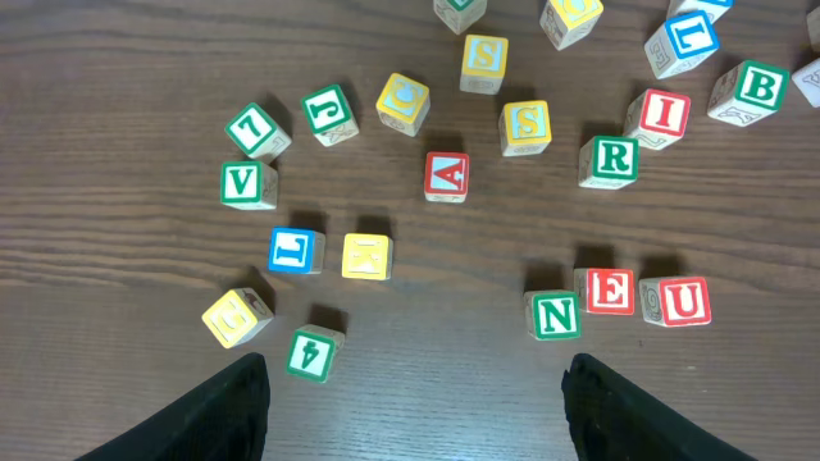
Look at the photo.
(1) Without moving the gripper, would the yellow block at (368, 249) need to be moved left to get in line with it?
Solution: nope
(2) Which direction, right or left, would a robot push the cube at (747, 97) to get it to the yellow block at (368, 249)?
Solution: left
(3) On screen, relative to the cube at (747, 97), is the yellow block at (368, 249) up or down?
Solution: down
